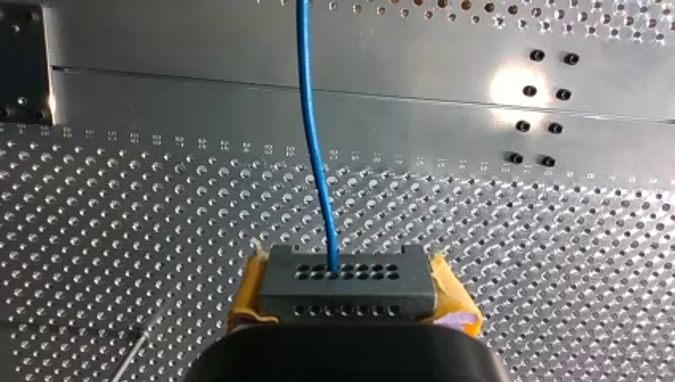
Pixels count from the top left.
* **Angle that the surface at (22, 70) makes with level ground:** 1 deg
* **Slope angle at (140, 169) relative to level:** 0 deg
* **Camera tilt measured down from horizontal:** 74 deg
